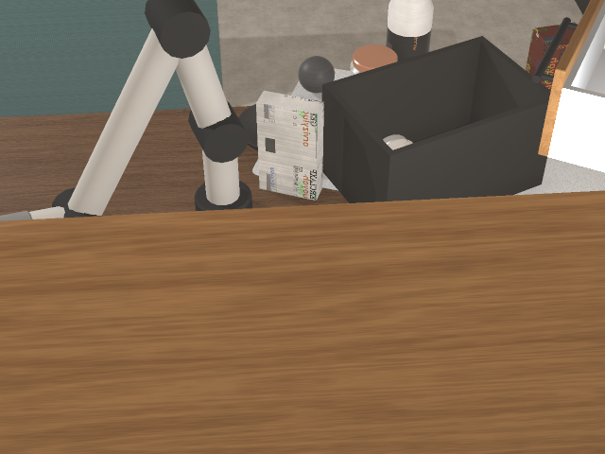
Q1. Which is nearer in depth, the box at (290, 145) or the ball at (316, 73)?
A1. The box is nearer.

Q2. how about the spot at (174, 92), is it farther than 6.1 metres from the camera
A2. No.

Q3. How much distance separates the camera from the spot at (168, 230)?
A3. Approximately 0.87 metres.

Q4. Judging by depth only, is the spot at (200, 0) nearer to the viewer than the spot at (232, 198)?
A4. No.

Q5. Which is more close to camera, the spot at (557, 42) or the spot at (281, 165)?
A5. The spot at (557, 42), I think.

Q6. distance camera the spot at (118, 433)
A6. It's about 1.07 metres away.

